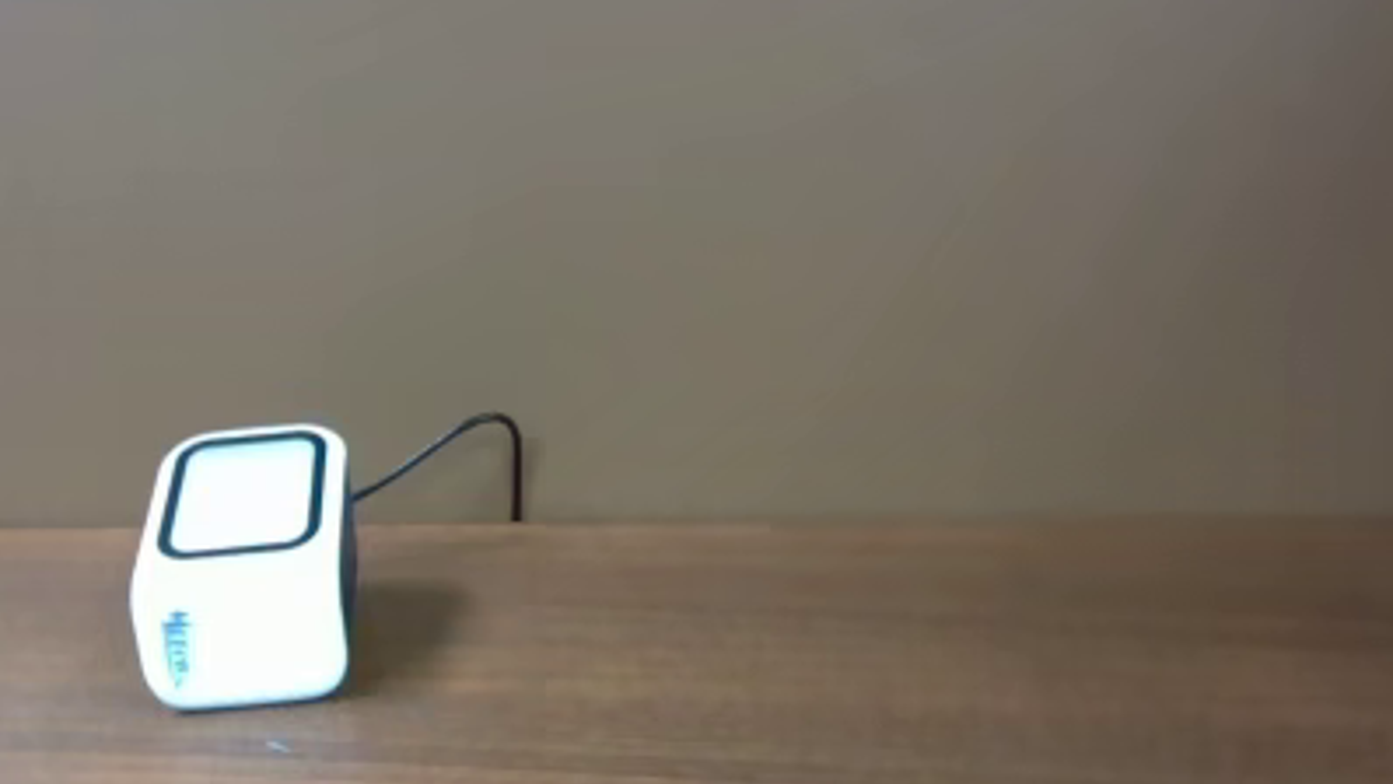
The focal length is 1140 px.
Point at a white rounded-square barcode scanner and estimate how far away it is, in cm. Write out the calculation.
Pixel: (246, 565)
Edges: (138, 568), (355, 568)
Apparent size = 355 - 138 = 217 px
Physical size ≈ 9.2 cm
Depth = focal length · physical size / apparent size = 1140 · 9.2 / 217 = 48.3 cm
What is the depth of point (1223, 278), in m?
0.53
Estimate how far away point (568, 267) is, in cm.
58.2
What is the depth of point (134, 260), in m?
0.62
